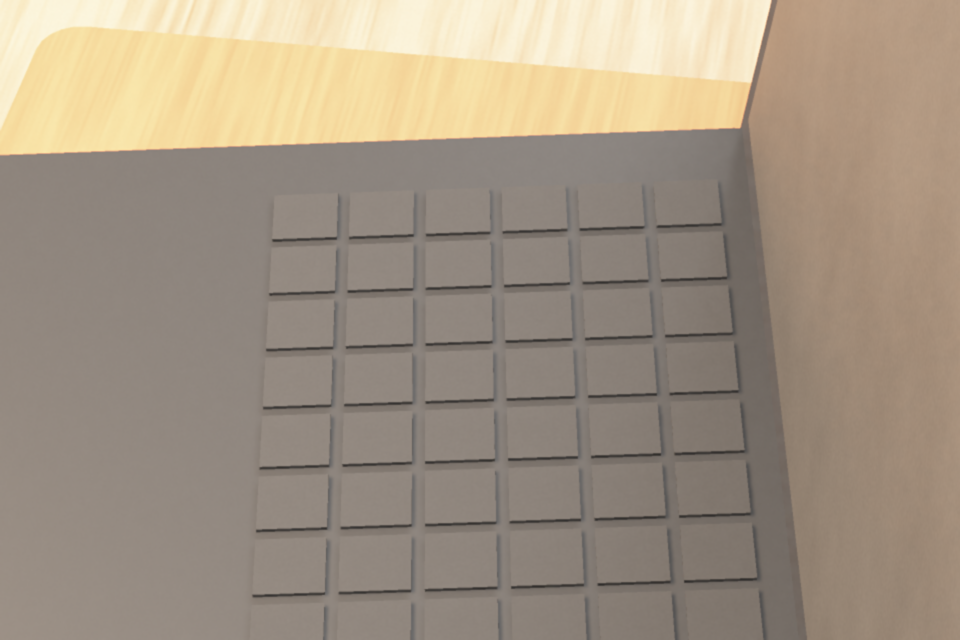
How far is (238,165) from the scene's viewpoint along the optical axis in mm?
760

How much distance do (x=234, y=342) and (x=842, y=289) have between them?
6.38 inches

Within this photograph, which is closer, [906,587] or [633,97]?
[906,587]

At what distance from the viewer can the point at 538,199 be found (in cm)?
74.5

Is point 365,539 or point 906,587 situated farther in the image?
point 365,539

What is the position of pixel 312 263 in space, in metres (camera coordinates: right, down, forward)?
(-0.041, -0.014, 0.732)

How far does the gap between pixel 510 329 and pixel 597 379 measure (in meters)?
0.027

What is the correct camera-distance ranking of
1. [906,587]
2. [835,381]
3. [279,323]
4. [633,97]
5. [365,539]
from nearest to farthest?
[906,587] < [835,381] < [365,539] < [279,323] < [633,97]

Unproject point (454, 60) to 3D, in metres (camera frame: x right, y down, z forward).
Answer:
(-0.007, -0.070, 0.804)

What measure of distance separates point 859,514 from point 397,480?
0.420 feet

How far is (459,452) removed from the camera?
26.98 inches

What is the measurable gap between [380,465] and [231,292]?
0.069 meters

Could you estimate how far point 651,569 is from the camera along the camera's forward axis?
2.160 ft

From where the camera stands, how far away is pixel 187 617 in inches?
25.79

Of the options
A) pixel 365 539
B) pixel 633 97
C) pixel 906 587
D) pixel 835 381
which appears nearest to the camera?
pixel 906 587

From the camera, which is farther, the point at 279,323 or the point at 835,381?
the point at 279,323

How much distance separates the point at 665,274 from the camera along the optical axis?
724 mm

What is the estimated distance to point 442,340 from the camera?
0.711 metres

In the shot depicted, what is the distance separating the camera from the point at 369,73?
80.2cm

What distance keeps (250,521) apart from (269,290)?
0.074 meters

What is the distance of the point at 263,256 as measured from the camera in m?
0.736

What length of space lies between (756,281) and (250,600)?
0.498ft

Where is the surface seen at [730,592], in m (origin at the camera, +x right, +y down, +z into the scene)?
(0.055, 0.060, 0.653)
